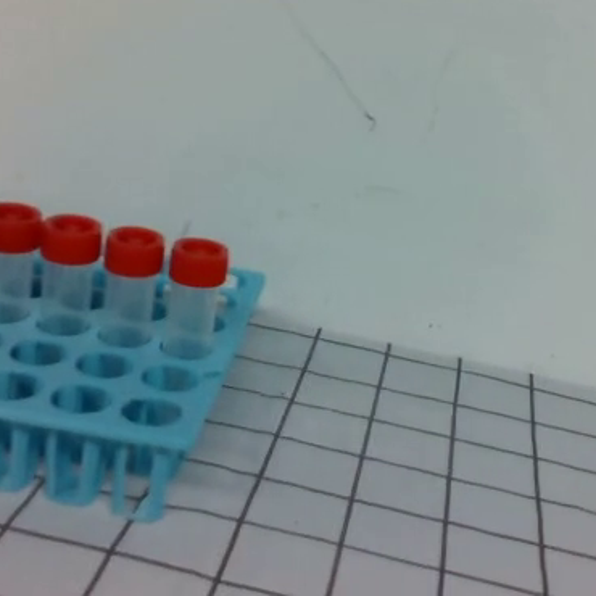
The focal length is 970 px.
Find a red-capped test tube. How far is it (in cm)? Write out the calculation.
Location: (197, 261)
Endpoints: (185, 358), (202, 238)
Span in pixels = √((202 − 185)² + (358 − 238)²) = 121 px
True span ≈ 7.2 cm
Distance = focal length × true span / span in pixels = 970 × 7.2 / 121 = 57.7 cm
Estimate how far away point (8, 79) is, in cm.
64.3
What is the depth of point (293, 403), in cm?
59.1
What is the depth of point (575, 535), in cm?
52.1
